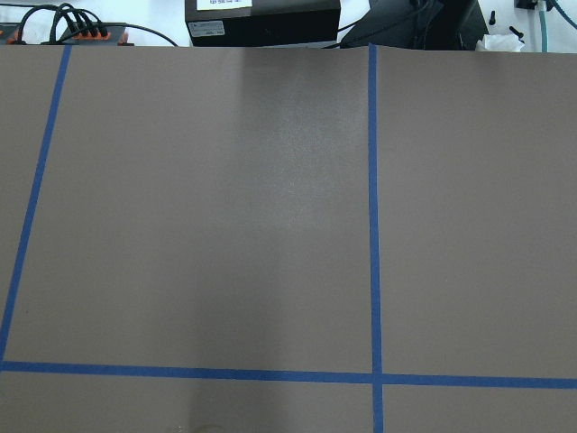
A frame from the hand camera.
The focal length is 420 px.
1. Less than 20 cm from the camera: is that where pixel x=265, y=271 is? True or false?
false
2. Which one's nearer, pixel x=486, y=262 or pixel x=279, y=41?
pixel x=486, y=262
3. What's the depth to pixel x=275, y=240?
47 cm
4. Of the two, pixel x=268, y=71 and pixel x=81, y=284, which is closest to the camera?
pixel x=81, y=284
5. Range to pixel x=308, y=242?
47 cm
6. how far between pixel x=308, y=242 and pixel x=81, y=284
26 cm
